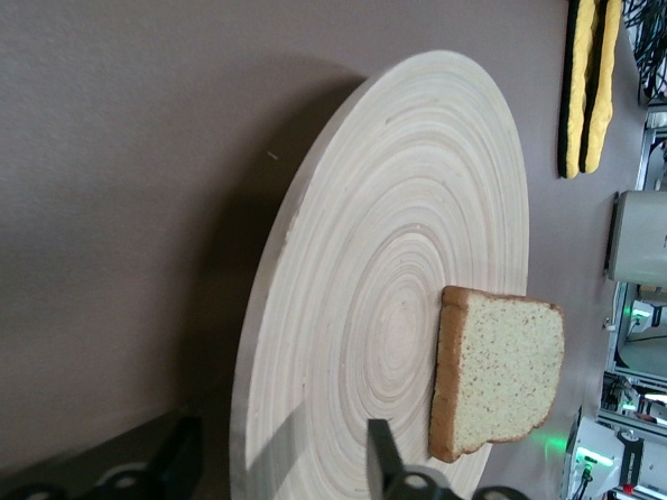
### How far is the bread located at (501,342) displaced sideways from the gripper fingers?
right by 14.5cm

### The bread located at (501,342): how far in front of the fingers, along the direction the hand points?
14.3cm

